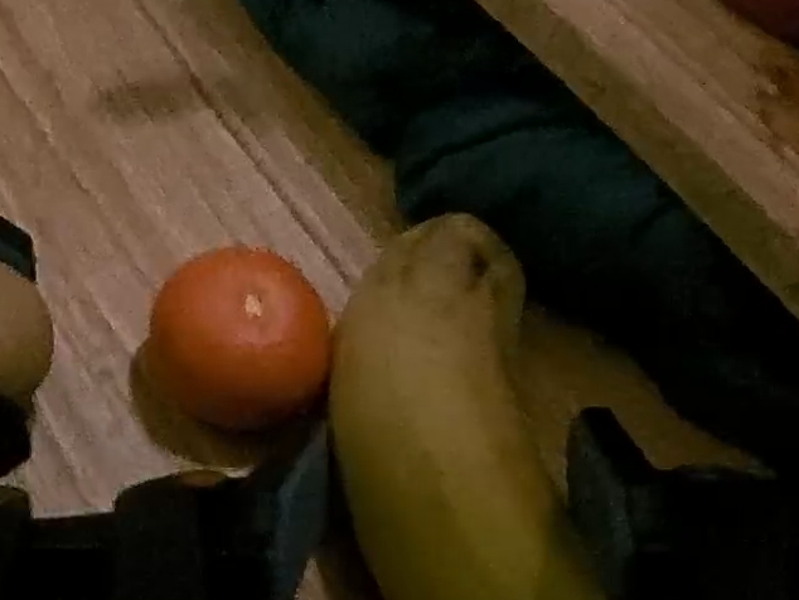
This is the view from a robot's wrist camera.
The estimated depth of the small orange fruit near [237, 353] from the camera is 155 millimetres.
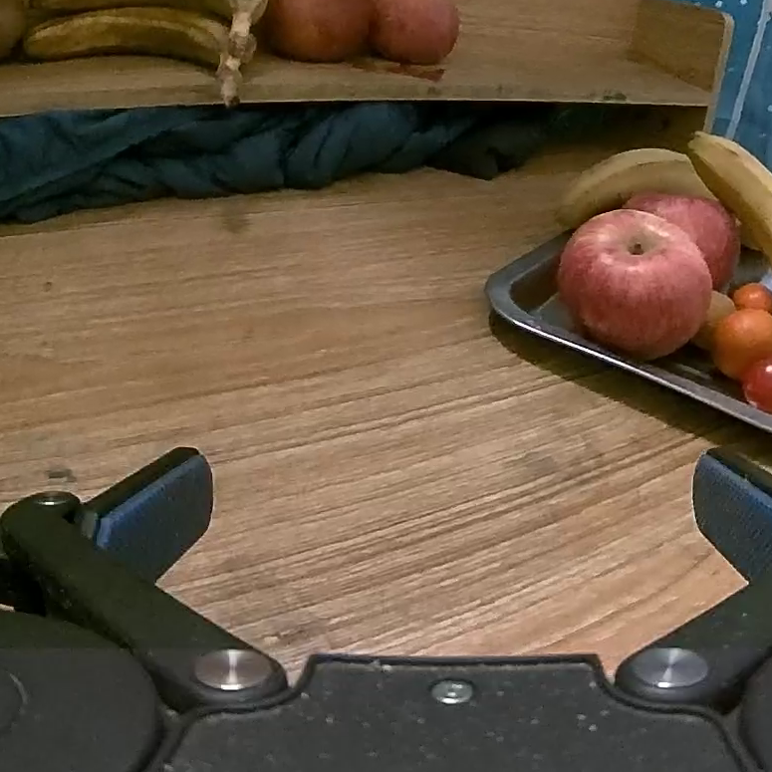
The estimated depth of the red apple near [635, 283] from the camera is 285 millimetres.
